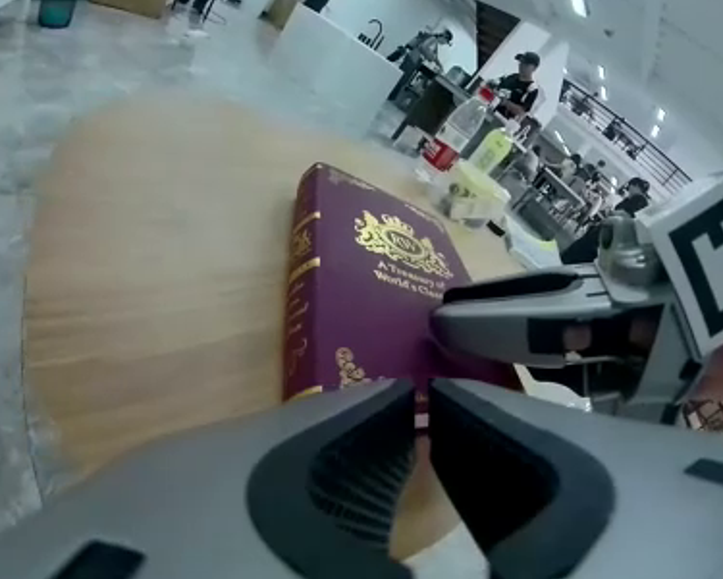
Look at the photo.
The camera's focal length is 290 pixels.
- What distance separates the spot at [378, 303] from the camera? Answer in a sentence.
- Seen from the camera, the spot at [378, 303] lies at a depth of 18 cm.
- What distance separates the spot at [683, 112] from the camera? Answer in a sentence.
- Seen from the camera, the spot at [683, 112] lies at a depth of 185 cm.
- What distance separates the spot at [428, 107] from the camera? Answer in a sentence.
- Seen from the camera, the spot at [428, 107] lies at a depth of 231 cm.
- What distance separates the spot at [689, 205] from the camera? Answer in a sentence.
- Seen from the camera, the spot at [689, 205] lies at a depth of 7 cm.
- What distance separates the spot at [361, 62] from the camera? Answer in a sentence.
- Seen from the camera, the spot at [361, 62] lies at a depth of 209 cm.
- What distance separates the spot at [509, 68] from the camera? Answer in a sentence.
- Seen from the camera, the spot at [509, 68] lies at a depth of 328 cm.
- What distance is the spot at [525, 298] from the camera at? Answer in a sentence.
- The range from the camera to the spot at [525, 298] is 14 cm.
